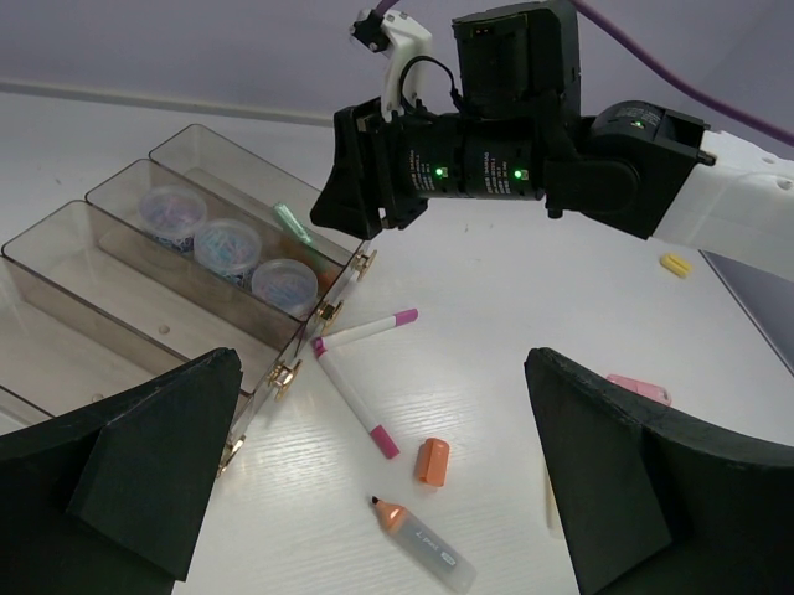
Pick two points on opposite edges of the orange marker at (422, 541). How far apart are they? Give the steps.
Actual span: about 2.5 cm
Endpoints: (411, 555), (432, 530)
Span in pixels = sqrt((432 - 411)^2 + (555 - 530)^2) = 33 px
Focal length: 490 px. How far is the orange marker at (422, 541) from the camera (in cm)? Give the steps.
Depth = focal length * actual span / span in pixels = 490 * 2.5 / 33 = 37.1 cm
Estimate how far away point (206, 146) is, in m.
0.526
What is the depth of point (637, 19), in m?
0.723
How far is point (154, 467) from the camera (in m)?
0.101
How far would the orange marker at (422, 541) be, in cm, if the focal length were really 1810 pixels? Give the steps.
Depth = focal length * actual span / span in pixels = 1810 * 2.5 / 33 = 137.1 cm
